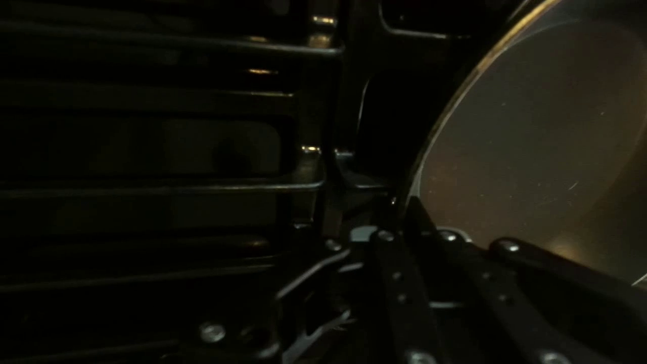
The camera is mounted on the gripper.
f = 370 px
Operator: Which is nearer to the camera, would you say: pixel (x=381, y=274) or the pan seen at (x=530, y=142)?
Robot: pixel (x=381, y=274)
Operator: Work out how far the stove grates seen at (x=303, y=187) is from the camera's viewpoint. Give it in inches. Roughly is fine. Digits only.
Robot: 7
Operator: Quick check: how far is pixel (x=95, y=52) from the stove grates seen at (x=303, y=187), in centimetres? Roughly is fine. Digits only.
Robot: 11
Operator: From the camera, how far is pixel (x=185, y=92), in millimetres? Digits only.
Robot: 178
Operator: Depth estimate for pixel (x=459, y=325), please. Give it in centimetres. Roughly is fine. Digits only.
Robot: 9
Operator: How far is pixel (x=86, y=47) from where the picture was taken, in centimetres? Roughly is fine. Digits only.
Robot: 16
